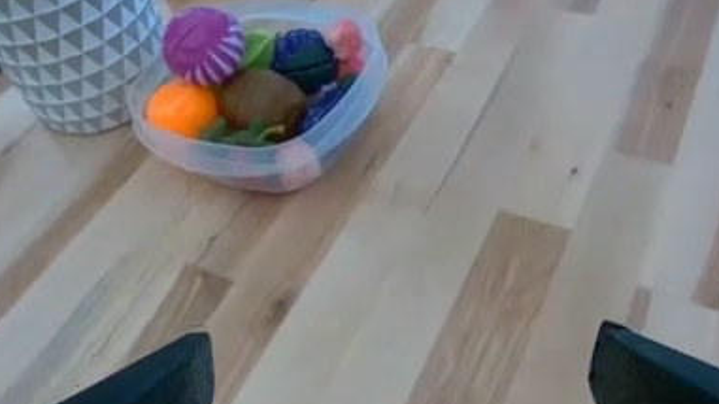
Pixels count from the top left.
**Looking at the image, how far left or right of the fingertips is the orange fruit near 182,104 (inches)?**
left 4.8 inches

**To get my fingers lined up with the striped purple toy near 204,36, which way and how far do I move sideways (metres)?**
left 0.104 metres

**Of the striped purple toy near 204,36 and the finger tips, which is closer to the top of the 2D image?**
the striped purple toy near 204,36

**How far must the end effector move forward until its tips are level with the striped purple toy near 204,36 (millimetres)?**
338 millimetres

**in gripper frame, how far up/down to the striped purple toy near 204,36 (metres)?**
up 0.050 metres

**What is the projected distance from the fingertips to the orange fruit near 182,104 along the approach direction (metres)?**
0.339 metres

